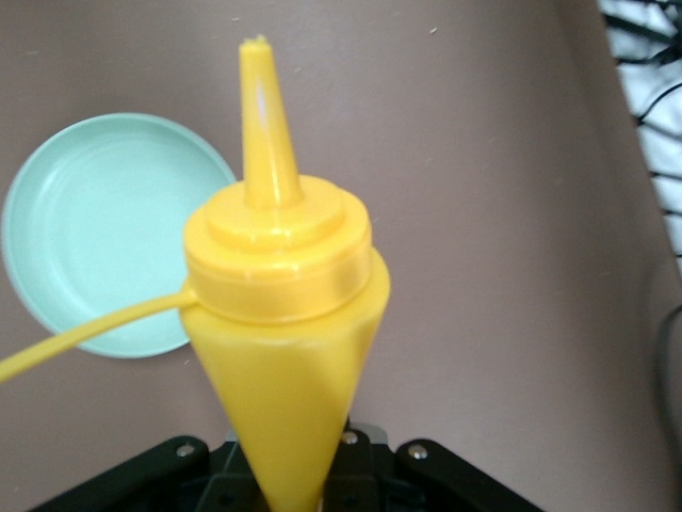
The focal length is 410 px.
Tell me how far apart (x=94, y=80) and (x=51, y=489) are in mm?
365

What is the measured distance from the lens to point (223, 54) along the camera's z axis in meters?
0.36

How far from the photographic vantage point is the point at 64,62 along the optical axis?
0.35 meters

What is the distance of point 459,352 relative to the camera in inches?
14.80

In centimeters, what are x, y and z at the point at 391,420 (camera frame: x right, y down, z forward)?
(4.4, 14.9, 37.5)

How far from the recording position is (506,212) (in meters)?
0.38

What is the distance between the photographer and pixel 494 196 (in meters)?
0.37

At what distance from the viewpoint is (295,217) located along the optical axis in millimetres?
72

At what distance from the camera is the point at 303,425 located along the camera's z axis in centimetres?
8.8

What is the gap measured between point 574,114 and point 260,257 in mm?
402

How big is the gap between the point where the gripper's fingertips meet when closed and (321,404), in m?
0.08

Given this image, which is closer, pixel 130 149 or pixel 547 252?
pixel 130 149

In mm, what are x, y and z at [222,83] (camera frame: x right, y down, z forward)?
(-107, -153, 361)

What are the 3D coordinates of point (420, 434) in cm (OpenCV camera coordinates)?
(7.0, 16.2, 37.7)

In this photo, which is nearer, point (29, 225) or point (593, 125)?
point (29, 225)

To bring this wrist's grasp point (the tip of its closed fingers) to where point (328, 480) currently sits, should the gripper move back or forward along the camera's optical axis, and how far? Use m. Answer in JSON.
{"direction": "back", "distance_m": 0.069}

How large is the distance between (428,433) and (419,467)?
301 mm

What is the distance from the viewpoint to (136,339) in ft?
1.14

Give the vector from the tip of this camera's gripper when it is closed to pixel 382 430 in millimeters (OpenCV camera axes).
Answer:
(45, 96, 208)

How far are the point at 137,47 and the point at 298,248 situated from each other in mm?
381

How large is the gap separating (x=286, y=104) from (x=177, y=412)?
0.29 metres

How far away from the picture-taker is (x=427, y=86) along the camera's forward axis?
0.37 m

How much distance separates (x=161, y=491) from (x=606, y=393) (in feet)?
1.36

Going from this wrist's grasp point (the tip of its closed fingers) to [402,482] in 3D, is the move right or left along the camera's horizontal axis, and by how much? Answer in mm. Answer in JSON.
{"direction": "right", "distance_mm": 26}

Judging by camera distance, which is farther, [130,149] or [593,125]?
[593,125]
